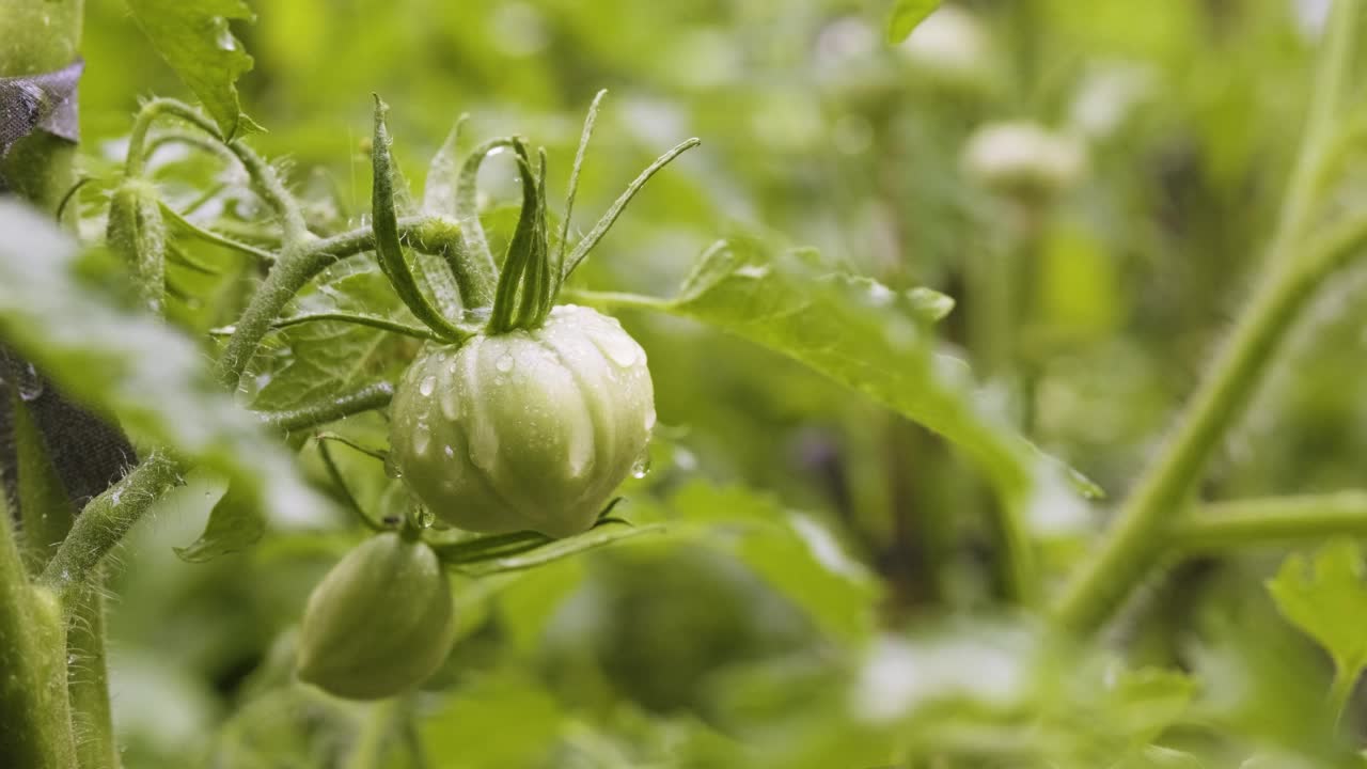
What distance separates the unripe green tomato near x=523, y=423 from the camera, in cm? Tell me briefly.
The unripe green tomato near x=523, y=423 appears at a camera distance of 30.5 cm.
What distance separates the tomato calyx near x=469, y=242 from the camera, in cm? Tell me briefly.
The tomato calyx near x=469, y=242 appears at a camera distance of 32.6 cm.
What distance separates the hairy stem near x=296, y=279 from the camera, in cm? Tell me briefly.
The hairy stem near x=296, y=279 appears at a camera distance of 30.5 cm.
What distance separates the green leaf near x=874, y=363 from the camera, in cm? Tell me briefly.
The green leaf near x=874, y=363 appears at a camera distance of 32.7 cm.
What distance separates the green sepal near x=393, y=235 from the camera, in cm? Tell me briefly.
The green sepal near x=393, y=235 appears at a camera distance of 30.0 cm.
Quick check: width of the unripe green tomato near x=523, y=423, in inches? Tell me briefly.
The true width of the unripe green tomato near x=523, y=423 is 1.5 in.
